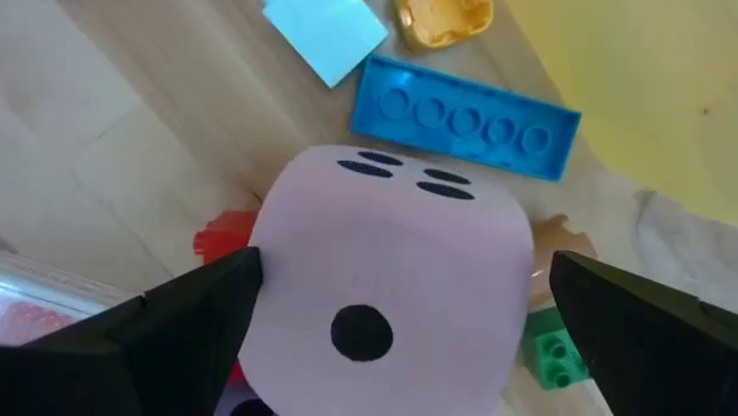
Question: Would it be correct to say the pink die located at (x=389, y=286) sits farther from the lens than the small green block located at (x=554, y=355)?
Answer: no

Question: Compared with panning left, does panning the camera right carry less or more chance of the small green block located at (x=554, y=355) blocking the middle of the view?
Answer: more

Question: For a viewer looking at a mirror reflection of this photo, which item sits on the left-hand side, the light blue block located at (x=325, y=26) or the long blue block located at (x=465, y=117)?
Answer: the long blue block

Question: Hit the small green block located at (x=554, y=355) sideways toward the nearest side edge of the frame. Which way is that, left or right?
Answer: right

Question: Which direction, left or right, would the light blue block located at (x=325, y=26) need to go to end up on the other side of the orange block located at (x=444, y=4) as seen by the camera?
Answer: right

